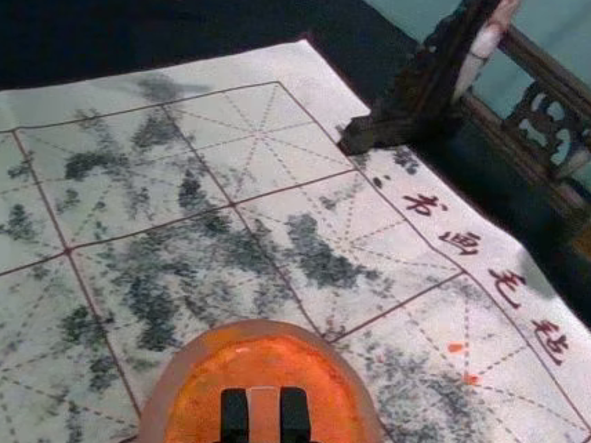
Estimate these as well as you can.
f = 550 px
Determine whether the block seen at (265, 421) is located at a distance greater than 8 centimeters from the camera.
yes
Point (479, 351) and the block seen at (265, 421): distance? Roughly is fine.
17 centimeters
Along the viewing direction, how far away is point (29, 413)? Roughly is fine.
22 centimeters
What's nearer the camera in this picture, point (177, 10) or point (347, 221)?
point (347, 221)
Would you say point (506, 363) sits under 20 centimeters away from the camera?
no
